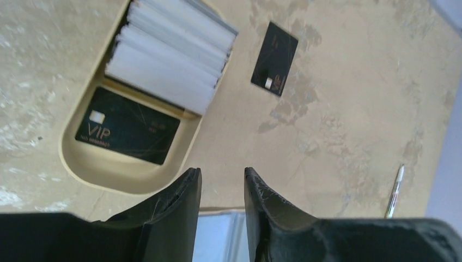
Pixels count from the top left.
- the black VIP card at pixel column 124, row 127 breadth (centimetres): 5.2
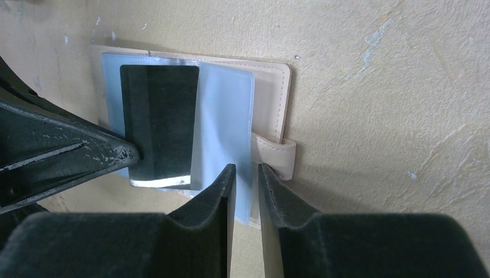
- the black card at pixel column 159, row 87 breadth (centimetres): 4.8
